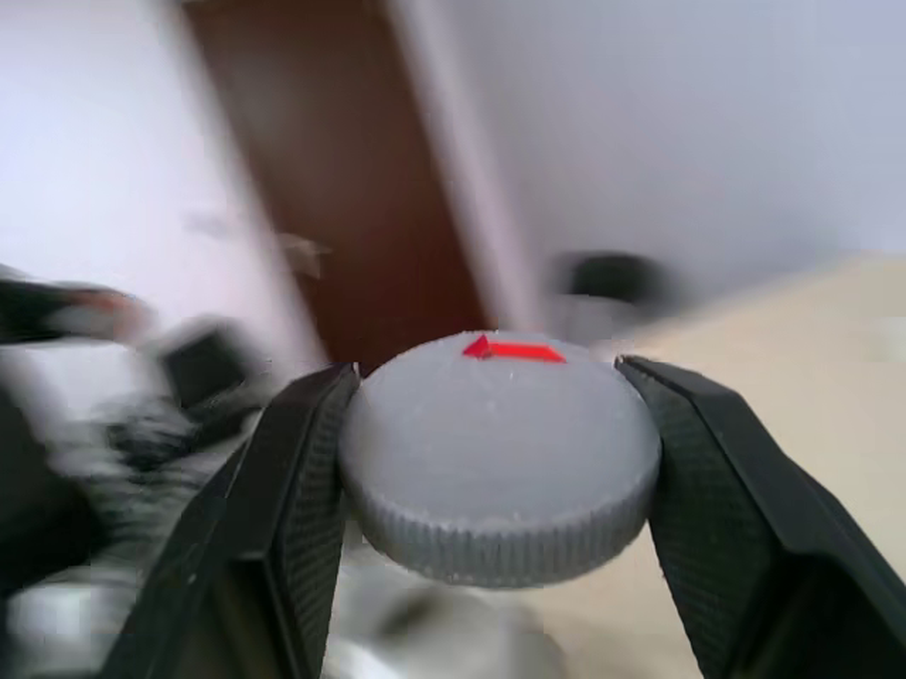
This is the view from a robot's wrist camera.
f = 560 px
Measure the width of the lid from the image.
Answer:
approximately 1.8 inches
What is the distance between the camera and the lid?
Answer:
approximately 3.2 inches
